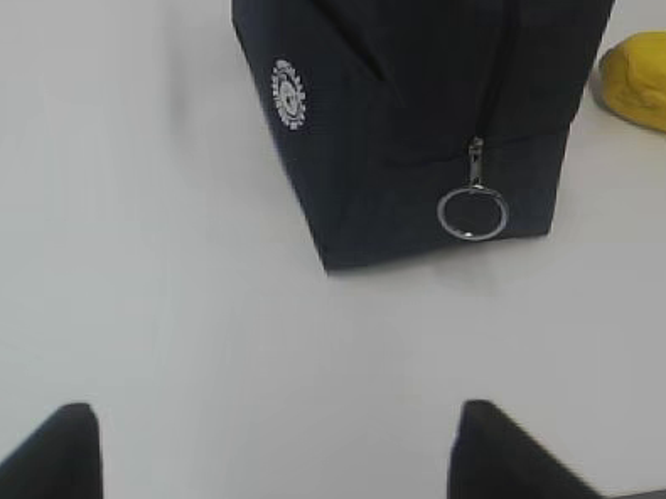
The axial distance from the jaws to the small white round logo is 31.4 centimetres.
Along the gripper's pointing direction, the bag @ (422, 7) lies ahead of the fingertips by 21.7 centimetres.
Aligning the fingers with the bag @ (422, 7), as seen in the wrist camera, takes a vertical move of 4.3 centimetres up.
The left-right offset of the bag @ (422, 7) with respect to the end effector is 5.6 centimetres to the right.
